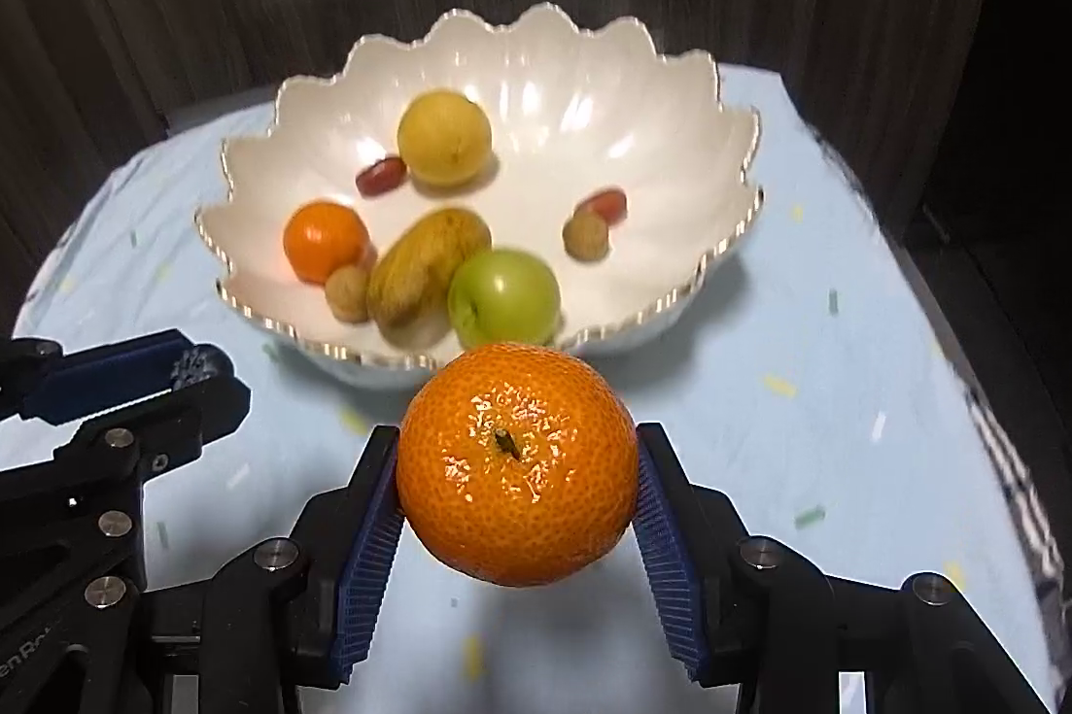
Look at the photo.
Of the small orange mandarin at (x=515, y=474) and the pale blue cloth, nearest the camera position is the small orange mandarin.
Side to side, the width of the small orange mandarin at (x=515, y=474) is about 4 cm.
